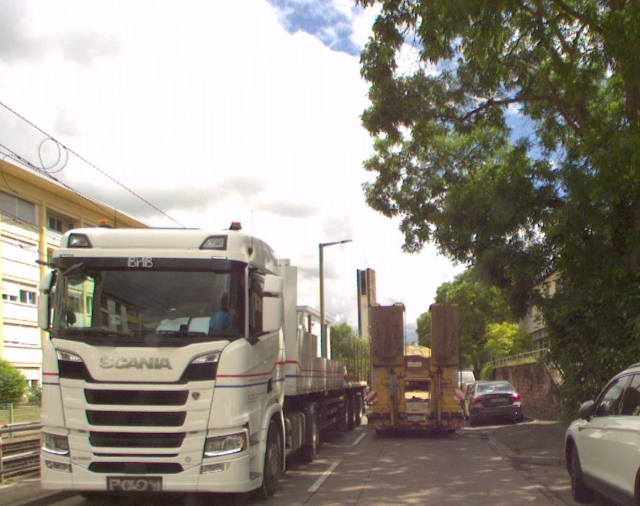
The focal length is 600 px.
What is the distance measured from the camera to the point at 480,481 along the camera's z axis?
8.18 m

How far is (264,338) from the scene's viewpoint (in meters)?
7.70

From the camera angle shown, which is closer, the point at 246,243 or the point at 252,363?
the point at 252,363

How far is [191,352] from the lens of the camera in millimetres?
7183

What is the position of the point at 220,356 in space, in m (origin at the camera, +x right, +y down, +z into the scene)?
(-1.12, 1.21, 7.16)

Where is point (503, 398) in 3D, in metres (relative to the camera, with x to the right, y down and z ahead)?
(5.92, 4.50, 18.11)

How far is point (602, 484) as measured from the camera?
5149mm

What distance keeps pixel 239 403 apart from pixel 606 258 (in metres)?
9.01

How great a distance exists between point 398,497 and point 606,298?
7480 millimetres

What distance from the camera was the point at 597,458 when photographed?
5.55 metres

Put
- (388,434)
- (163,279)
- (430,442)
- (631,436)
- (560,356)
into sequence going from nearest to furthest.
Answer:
(631,436) < (163,279) < (560,356) < (430,442) < (388,434)

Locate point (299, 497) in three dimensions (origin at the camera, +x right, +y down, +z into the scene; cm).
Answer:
(-27, 316, 761)

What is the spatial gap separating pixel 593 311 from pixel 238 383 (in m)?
8.71

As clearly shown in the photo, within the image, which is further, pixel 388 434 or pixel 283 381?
pixel 388 434

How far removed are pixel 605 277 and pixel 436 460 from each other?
18.2 feet

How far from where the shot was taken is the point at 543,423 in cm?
1604

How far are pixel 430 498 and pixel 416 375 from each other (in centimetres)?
1877

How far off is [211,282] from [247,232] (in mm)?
1496

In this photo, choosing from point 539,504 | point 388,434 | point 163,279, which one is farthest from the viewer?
point 388,434

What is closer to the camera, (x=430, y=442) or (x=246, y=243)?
(x=246, y=243)

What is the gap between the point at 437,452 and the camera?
12.0 metres

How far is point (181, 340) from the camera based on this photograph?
7.12m

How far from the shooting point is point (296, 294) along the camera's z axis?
1014cm
